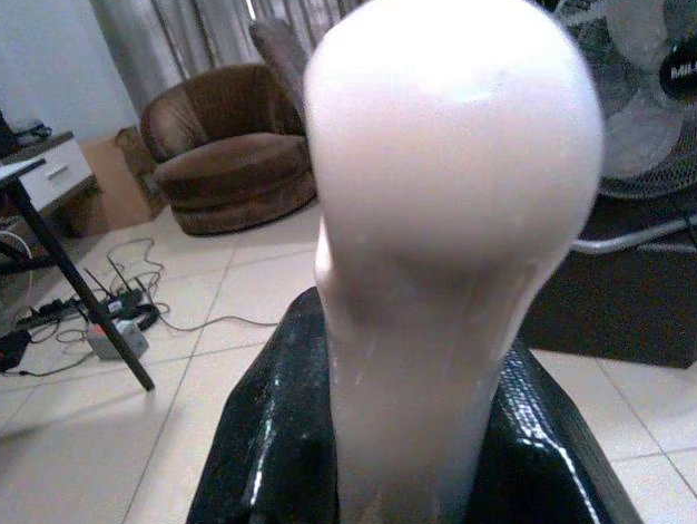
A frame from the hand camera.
(1) Do you think point x=676, y=408 or point x=158, y=381 is closer to the camera?
Solution: Point x=676, y=408
(2) Who's closer to the camera, point x=359, y=486 or point x=146, y=510?
Solution: Point x=359, y=486
(3) Between point x=138, y=355 and point x=391, y=185, which is at greater depth?
Solution: Point x=138, y=355
(4) What's the camera depth reading for point x=686, y=135? A rough figure will do. Write numbers in words.
Solution: Seventy-four centimetres
(5) How far is point x=138, y=355 from point x=359, y=486? A rough figure will do. Write numbers in words.
Solution: One hundred forty-two centimetres
